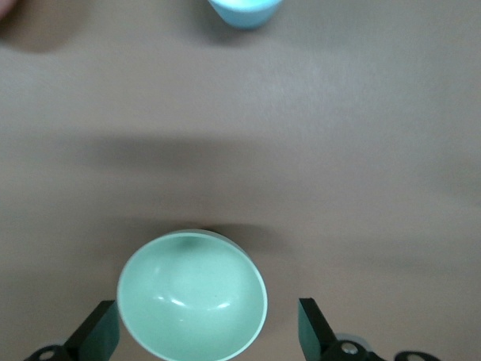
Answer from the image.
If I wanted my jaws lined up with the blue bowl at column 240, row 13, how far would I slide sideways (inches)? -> right 0.7
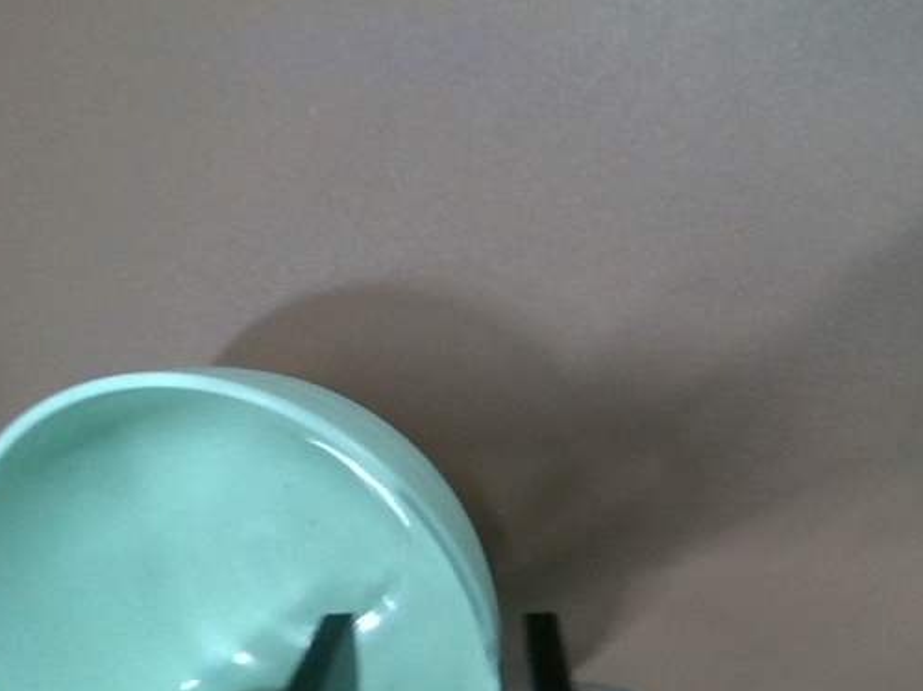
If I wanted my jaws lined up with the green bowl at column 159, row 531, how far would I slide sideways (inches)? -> left 2.9
